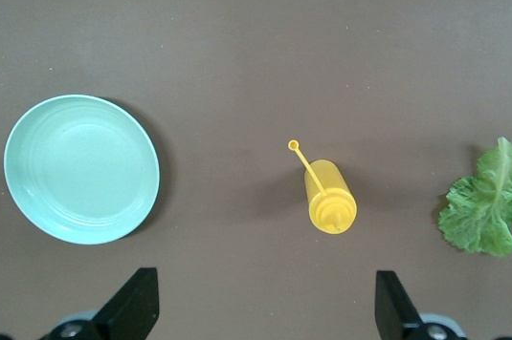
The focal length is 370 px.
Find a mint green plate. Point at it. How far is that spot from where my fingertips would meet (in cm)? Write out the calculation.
Where the fingertips would meet: pixel (270, 278), depth ≈ 16.4 cm
Mint green plate: pixel (80, 163), depth ≈ 49.3 cm
Ahead = object depth − fingertip depth = 49.3 − 16.4 = 32.9 cm
Right of the fingertips ≈ -27.7 cm
Down from the fingertips ≈ -3.3 cm
Distance = √(ahead² + right² + down²) = √(32.9² + (-27.7)² + (-3.3)²) = 43.1 cm
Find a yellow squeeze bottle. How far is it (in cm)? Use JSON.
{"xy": [332, 203], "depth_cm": 35.5}
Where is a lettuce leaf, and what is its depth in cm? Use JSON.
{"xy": [478, 216], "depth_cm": 49.5}
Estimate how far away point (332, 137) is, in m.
0.496
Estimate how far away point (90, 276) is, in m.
0.524
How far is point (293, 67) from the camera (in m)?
0.481
